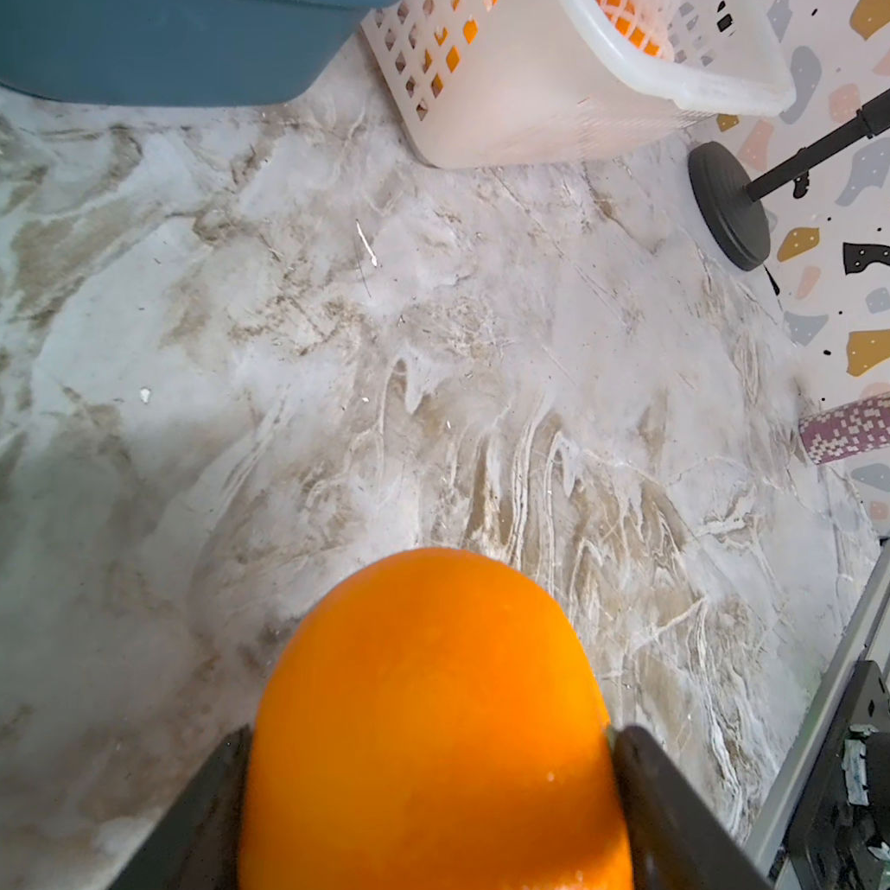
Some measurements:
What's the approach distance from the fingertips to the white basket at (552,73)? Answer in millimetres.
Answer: About 167 mm.
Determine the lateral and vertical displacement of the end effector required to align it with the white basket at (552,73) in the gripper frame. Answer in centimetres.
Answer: 4.2 cm to the right and 10.0 cm up.
